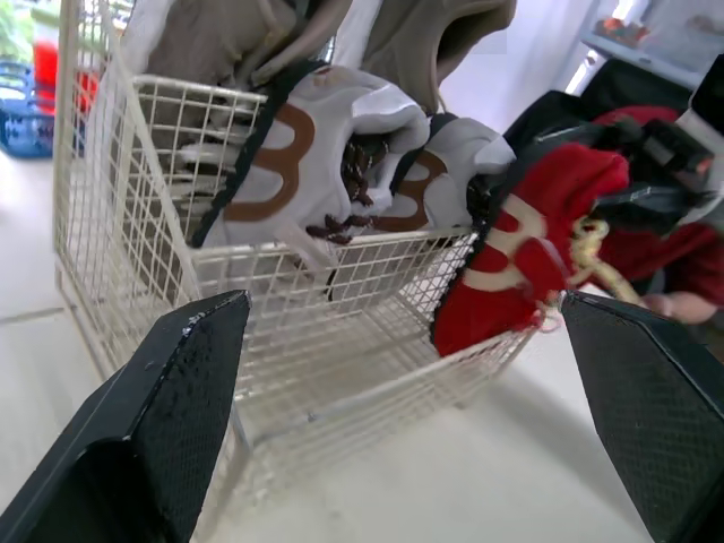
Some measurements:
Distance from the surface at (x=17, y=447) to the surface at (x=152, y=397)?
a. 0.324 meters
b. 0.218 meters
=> b
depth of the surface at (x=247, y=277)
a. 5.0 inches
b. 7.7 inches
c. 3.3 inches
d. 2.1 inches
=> b
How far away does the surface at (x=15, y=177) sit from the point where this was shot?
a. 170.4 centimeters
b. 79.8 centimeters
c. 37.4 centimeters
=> c
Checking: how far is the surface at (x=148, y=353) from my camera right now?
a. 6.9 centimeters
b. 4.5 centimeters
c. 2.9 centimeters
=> a
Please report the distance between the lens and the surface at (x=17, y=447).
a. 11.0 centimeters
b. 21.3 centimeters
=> b
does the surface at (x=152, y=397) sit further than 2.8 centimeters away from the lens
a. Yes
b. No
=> a
